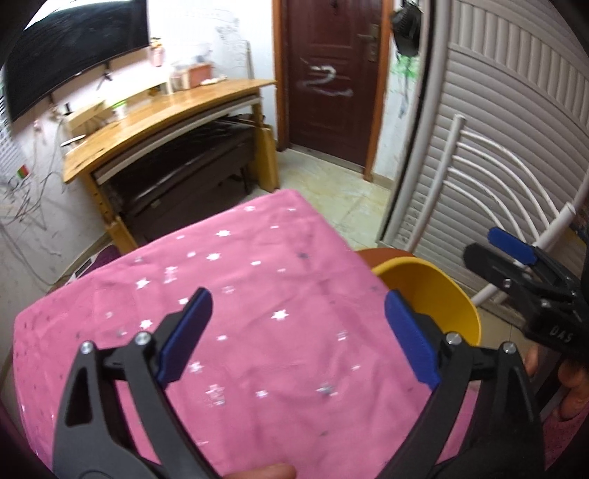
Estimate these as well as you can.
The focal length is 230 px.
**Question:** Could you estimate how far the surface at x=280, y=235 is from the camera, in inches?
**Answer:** Around 10.0 in

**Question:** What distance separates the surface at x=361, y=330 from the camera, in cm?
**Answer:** Around 17.8 cm

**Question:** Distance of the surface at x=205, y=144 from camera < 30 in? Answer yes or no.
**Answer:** No

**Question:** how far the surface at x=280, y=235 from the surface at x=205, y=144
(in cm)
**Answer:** Around 103.9 cm

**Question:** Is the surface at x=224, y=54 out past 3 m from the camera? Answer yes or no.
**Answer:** No

